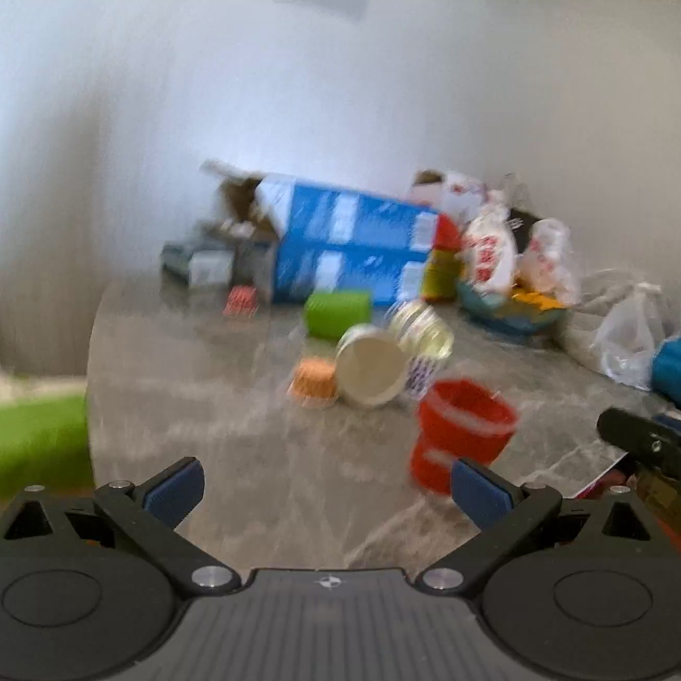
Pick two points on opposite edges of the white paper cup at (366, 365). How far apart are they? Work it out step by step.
Real size ≈ 6.9 cm
Edges: (336, 364), (408, 367)
Size in pixels = sqrt((408 - 336)^2 + (367 - 364)^2) = 72 px
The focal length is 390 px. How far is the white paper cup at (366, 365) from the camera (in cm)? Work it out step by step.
Depth = focal length * real size / size in pixels = 390 * 6.9 / 72 = 37.4 cm
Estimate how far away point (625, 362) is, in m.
0.534
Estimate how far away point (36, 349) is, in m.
0.670
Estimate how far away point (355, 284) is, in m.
0.686
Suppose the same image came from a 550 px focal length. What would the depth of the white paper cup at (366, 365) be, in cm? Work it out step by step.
Depth = focal length * real size / size in pixels = 550 * 6.9 / 72 = 52.7 cm
